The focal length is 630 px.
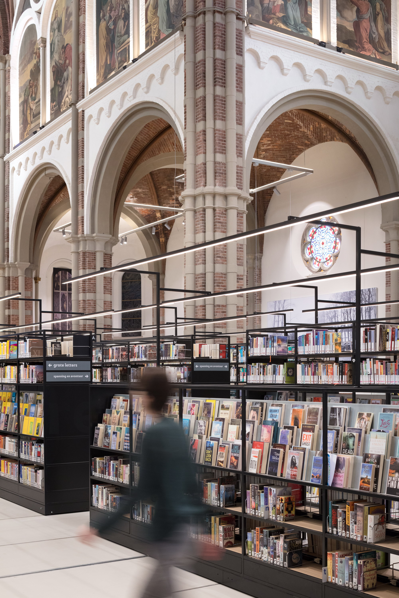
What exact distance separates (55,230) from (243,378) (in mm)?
10355

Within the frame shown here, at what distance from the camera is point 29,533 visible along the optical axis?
604 cm

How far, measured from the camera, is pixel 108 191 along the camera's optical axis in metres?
14.7

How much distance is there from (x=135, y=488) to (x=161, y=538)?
259 mm

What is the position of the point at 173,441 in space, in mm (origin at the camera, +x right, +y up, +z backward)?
(-115, -622, -2756)

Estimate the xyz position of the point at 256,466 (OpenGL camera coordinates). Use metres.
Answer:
(0.38, -1.12, -4.23)

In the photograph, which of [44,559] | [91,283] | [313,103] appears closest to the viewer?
[44,559]

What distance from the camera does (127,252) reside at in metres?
25.8

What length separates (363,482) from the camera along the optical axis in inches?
138

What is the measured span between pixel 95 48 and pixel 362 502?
45.3 feet

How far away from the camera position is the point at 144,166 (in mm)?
17203

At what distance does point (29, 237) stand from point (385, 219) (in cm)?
1069

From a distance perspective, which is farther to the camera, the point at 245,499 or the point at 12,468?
the point at 12,468

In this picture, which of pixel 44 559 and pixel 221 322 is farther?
pixel 221 322

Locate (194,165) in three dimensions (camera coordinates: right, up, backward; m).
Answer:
(-0.09, 2.34, -11.02)

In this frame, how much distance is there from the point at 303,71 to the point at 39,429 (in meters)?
8.60

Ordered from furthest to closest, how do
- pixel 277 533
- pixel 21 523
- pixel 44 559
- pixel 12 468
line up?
pixel 12 468 > pixel 21 523 > pixel 44 559 > pixel 277 533

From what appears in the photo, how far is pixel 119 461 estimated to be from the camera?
5785 mm

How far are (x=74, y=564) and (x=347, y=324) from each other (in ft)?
30.7

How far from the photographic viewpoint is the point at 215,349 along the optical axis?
1050cm

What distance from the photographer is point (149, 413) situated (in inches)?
112

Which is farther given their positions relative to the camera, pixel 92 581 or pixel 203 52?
pixel 203 52

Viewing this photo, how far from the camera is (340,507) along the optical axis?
366 cm
